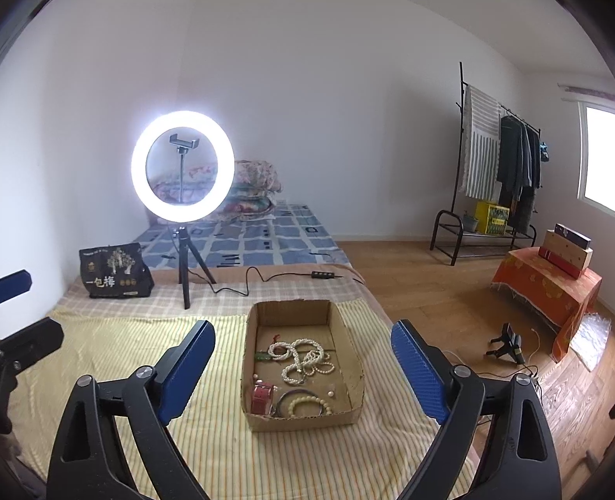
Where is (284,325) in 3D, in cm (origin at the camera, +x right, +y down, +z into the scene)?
(-4.8, 15.9, 49.0)

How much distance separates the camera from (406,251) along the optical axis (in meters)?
1.84

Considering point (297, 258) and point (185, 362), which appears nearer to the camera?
point (185, 362)

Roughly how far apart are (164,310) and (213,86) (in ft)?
5.33

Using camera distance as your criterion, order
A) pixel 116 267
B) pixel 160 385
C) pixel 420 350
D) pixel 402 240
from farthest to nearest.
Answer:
pixel 402 240
pixel 116 267
pixel 420 350
pixel 160 385

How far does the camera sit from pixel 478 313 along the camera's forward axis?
105.4 cm

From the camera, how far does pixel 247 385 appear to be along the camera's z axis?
30.9 centimetres

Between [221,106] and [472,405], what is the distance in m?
1.88

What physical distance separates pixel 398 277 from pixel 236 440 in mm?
1366

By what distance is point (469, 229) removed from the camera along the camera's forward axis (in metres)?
1.68

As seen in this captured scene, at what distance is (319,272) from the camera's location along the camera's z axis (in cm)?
72.7

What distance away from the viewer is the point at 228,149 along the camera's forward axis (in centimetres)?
45.8

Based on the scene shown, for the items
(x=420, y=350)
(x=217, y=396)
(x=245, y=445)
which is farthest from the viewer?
(x=217, y=396)

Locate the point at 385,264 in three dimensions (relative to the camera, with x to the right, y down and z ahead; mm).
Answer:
(533, 100, 1593)

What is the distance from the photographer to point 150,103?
0.97m

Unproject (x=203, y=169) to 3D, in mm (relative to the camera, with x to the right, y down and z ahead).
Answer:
(-565, -442, 1167)

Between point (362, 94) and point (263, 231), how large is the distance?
1342 mm

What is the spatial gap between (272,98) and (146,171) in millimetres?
1378

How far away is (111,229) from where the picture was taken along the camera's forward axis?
2.603ft

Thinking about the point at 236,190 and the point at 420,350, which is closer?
the point at 420,350

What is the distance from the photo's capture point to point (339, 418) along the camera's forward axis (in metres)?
0.26

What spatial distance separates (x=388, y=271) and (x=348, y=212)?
24.53 inches

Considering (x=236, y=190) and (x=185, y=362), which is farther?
(x=236, y=190)
